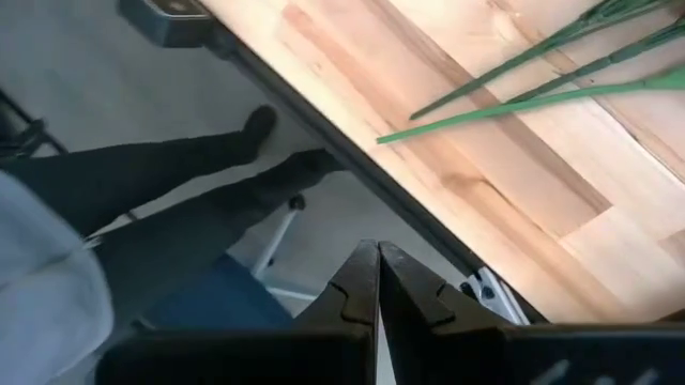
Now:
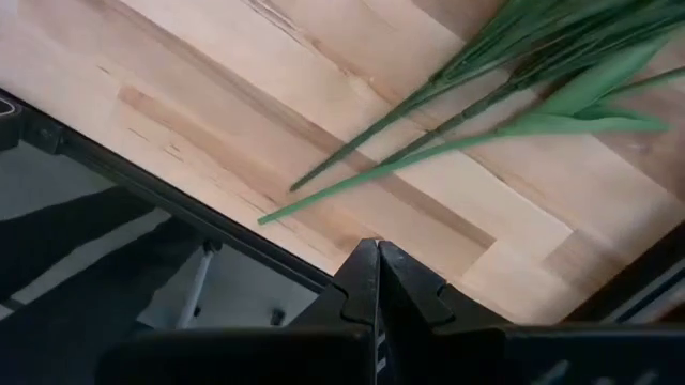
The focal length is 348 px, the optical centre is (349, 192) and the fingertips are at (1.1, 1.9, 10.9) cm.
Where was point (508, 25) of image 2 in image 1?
out of view
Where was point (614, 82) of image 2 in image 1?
out of view
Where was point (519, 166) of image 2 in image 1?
[660, 125]
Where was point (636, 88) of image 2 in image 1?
out of view
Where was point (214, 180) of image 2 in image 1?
[343, 99]
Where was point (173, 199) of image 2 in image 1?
[301, 112]
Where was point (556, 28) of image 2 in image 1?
out of view
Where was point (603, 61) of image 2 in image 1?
out of view
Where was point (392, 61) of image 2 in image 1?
out of view
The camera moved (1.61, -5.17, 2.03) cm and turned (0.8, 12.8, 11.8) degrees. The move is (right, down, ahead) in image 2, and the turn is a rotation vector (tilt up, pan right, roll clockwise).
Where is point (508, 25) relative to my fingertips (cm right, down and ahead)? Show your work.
In image 1: out of view, so can't triangulate
Estimated depth ≈ 17.6 cm
Right of the camera = (x − centre x) × depth ÷ focal length = (508 − 349) × 17.6 ÷ 348 = 8.0 cm
Down from the camera = (y − centre y) × depth ÷ focal length = (25 − 192) × 17.6 ÷ 348 = -8.4 cm
From the fingertips = (right, down, depth) − fingertips = (8.0, -8.4, 17.6) − (1.1, 1.9, 10.9) = (6.9, -10.3, 6.7) cm
Between the fingers? no
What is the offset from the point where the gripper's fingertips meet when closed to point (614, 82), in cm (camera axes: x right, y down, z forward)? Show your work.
In image 1: out of view, so can't triangulate
Estimated depth ≈ 17.7 cm
Right of the camera ≈ 13.7 cm
Down from the camera ≈ -5.6 cm
From the fingertips = (right, down, depth) − fingertips = (13.7, -5.6, 17.7) − (1.1, 1.9, 10.9) = (12.6, -7.5, 6.8) cm
Between the fingers? no
